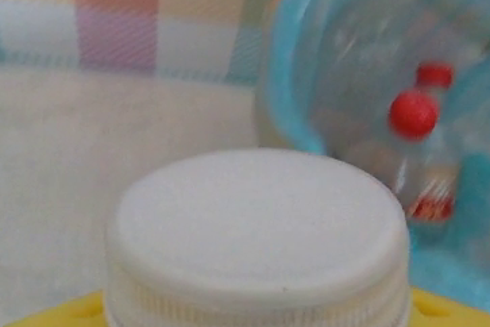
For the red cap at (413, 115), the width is 0.031 metres.
